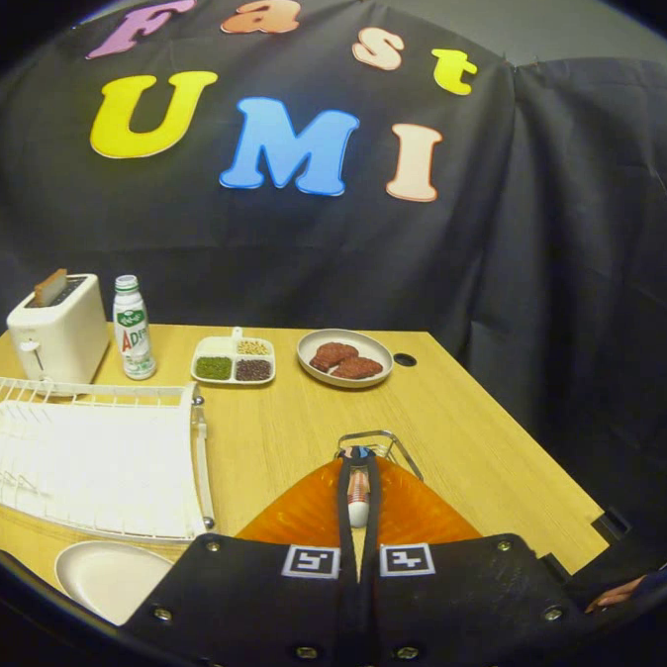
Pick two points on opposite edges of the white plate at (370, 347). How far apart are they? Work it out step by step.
Real span ~ 19.6 cm
Edge pixels: (297, 348), (391, 369)
Apparent span = sqrt((391 - 297)**2 + (369 - 348)**2) = 96 px
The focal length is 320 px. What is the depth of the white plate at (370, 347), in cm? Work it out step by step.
Depth = focal length * real span / apparent span = 320 * 19.6 / 96 = 65.3 cm
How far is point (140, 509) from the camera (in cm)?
24.3
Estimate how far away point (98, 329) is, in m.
0.440
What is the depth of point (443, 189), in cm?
92.7
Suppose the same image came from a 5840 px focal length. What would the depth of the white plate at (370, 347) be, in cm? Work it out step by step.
Depth = focal length * real span / apparent span = 5840 * 19.6 / 96 = 1192.3 cm
